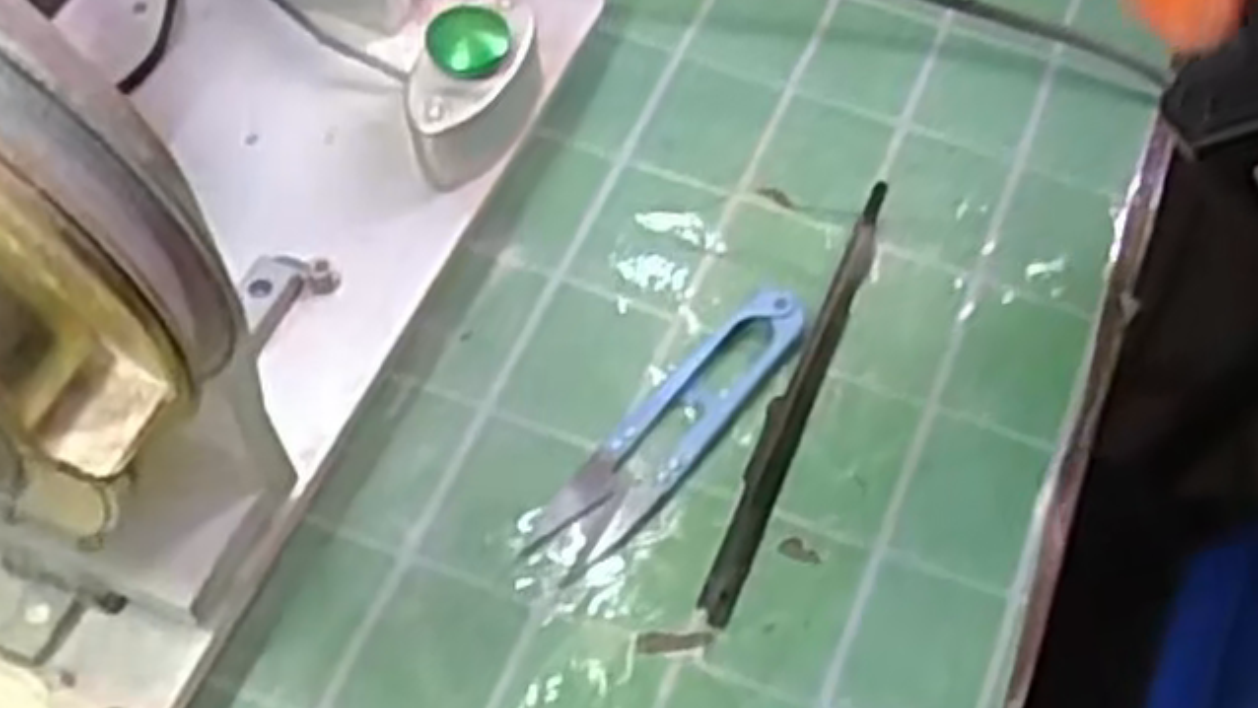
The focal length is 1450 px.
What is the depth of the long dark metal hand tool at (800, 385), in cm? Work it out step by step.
Edge pixels: (882, 184), (704, 628)
True size parallel to the image plane ~ 13.6 cm
Size in the image = sqrt((882 - 704)**2 + (628 - 184)**2) = 478 px
Depth = focal length * true size / size in the image = 1450 * 13.6 / 478 = 41.3 cm
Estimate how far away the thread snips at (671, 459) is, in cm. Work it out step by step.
Edge pixels: (797, 299), (556, 563)
True size parallel to the image plane ~ 9.9 cm
Size in the image = sqrt((797 - 556)**2 + (563 - 299)**2) = 357 px
Depth = focal length * true size / size in the image = 1450 * 9.9 / 357 = 40.2 cm
